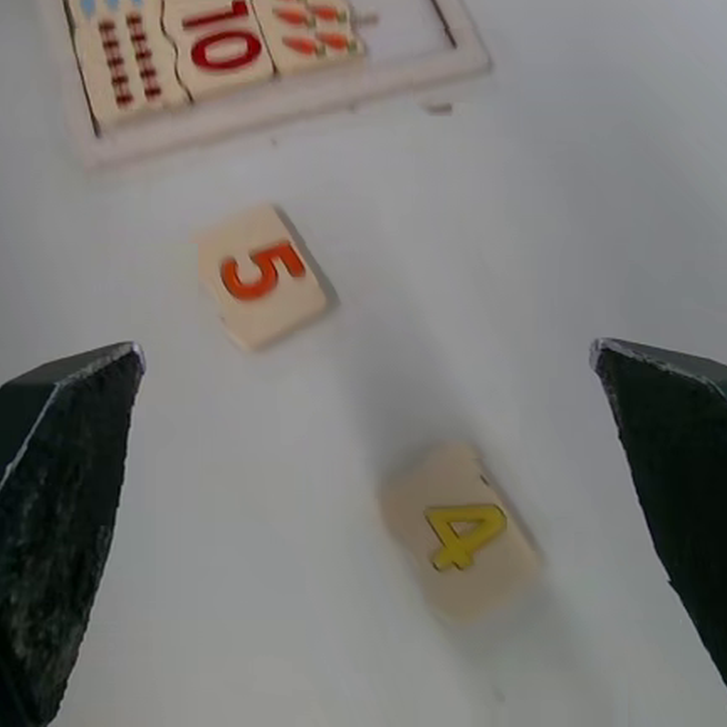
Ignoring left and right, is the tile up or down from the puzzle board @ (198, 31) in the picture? down
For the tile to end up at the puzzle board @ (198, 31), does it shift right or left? left
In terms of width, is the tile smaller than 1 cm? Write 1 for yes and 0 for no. 0
